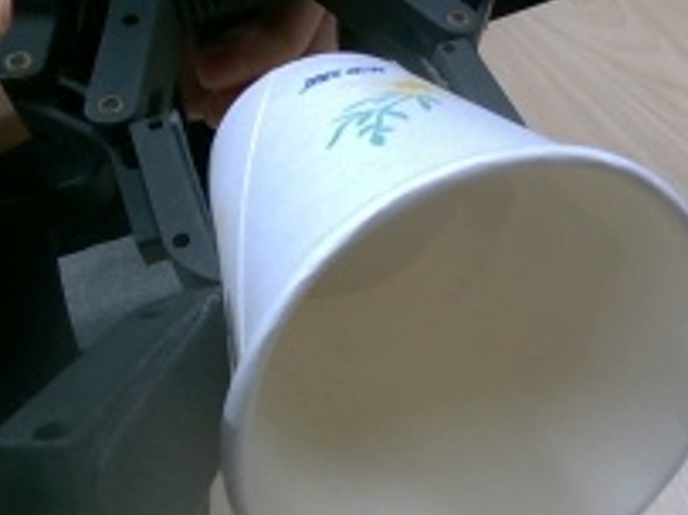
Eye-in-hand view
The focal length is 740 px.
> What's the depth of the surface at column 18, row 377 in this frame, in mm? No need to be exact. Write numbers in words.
four hundred forty-nine millimetres
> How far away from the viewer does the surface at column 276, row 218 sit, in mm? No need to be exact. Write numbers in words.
eighty-six millimetres
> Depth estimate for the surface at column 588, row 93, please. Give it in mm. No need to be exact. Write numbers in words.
three hundred sixty-nine millimetres
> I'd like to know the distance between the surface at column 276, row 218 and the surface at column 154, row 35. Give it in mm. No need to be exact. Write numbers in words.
eighty-nine millimetres
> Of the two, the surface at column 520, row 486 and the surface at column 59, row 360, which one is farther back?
the surface at column 59, row 360
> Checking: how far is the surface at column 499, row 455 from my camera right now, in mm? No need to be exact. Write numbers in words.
one hundred fourteen millimetres
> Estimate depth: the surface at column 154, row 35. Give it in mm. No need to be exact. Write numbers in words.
one hundred fifty-nine millimetres
